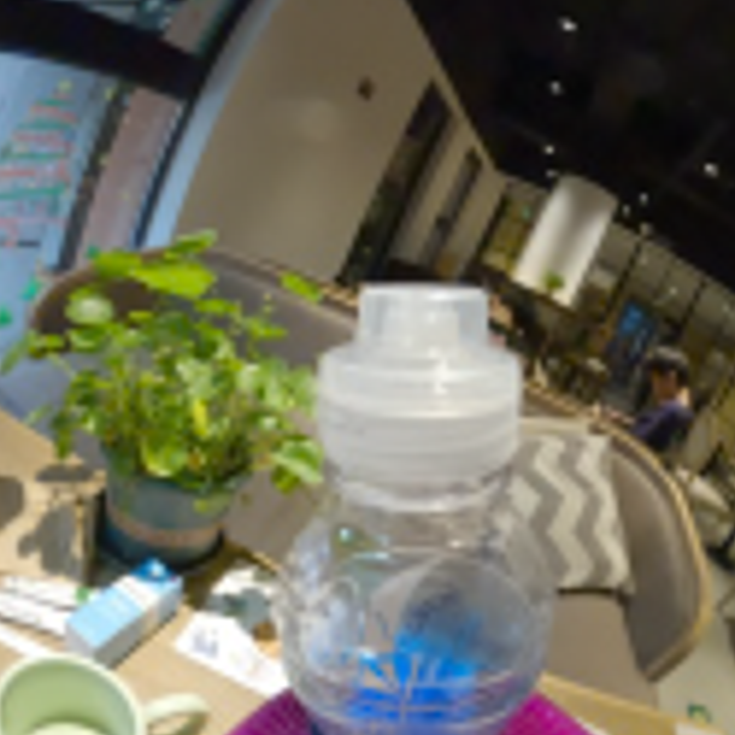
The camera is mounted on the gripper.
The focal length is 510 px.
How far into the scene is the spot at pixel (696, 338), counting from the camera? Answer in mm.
Looks like 5298 mm.

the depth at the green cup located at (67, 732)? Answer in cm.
Looks like 24.4 cm.

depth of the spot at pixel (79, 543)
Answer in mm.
I'd say 404 mm.

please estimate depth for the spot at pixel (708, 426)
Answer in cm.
Around 320.8 cm.

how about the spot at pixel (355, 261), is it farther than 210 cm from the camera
yes

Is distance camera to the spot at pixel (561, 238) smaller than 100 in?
no

